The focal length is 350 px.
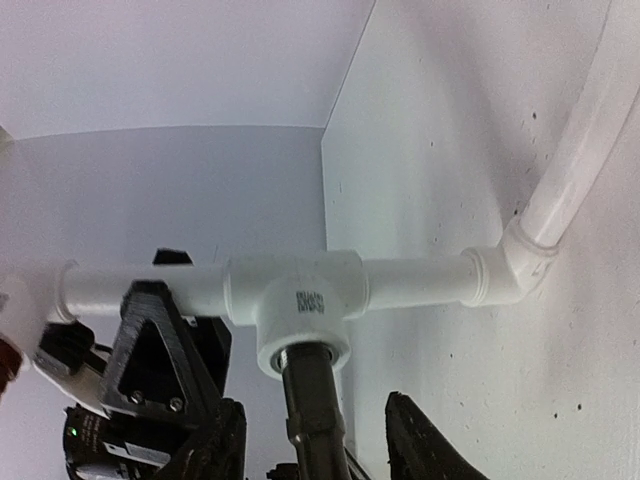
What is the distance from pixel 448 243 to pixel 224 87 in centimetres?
62.3

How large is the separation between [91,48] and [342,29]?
0.49 m

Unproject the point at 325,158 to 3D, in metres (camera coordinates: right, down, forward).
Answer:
(0.030, -0.197, 0.812)

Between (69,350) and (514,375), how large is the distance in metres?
0.29

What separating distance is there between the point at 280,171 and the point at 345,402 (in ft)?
1.84

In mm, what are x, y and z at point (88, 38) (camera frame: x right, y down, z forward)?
(-422, -380, 475)

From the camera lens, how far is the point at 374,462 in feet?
1.46

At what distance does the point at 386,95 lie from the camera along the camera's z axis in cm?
41.2

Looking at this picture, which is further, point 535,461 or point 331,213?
point 331,213

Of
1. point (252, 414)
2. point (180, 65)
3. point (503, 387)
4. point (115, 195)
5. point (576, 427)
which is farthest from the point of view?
point (115, 195)

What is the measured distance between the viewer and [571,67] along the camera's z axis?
0.442 feet

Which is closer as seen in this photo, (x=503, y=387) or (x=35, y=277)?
(x=35, y=277)

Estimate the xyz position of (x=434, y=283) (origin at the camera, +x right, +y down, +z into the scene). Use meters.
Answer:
(0.061, 0.022, 0.166)

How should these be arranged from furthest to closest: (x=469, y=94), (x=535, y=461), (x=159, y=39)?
(x=159, y=39) > (x=469, y=94) > (x=535, y=461)

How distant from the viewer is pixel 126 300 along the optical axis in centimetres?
14.3

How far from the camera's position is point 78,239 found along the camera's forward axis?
2.373 ft

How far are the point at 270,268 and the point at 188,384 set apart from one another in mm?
69

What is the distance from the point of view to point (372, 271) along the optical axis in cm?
16.1

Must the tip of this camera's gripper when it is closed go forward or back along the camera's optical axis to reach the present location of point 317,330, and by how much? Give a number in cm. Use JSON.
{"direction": "forward", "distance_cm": 3.5}

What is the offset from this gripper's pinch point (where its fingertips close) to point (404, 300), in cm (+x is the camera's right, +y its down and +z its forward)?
(4.3, -2.2, 7.0)

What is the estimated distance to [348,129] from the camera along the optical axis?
598 millimetres

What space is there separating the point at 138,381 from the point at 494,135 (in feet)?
0.89

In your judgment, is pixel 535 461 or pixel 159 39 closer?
pixel 535 461

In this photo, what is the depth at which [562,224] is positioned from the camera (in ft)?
0.47

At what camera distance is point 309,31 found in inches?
21.55

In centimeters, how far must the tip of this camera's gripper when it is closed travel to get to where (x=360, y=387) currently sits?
48.6

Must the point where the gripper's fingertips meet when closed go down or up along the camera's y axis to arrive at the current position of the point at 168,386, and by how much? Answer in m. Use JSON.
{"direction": "down", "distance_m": 0.023}
